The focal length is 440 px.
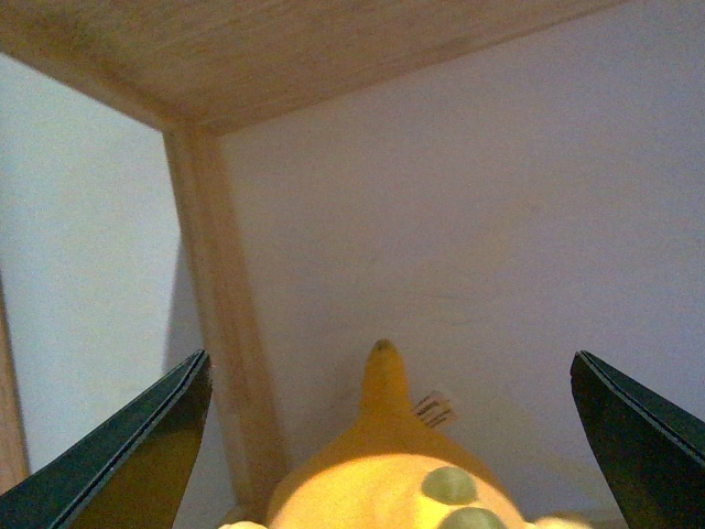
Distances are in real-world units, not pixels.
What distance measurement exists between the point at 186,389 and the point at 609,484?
88 millimetres

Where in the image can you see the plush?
[391,479]

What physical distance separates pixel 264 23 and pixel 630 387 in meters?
0.210

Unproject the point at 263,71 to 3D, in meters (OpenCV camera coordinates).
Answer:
(-0.051, -0.114, 0.251)

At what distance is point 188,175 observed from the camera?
0.291 meters

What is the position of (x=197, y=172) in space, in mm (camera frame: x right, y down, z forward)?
(-105, -65, 297)

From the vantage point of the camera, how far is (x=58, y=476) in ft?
0.210

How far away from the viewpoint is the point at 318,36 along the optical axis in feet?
0.756

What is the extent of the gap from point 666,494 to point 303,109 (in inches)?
11.55

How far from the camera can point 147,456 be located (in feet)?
0.243

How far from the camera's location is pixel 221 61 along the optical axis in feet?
0.758

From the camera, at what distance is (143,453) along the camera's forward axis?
0.241 ft

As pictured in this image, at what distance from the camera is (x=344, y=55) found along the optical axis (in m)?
0.255

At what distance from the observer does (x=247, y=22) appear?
8.04 inches

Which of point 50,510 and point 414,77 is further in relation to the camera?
point 414,77

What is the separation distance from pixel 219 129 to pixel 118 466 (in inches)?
11.12

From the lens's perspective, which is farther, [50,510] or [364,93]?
[364,93]
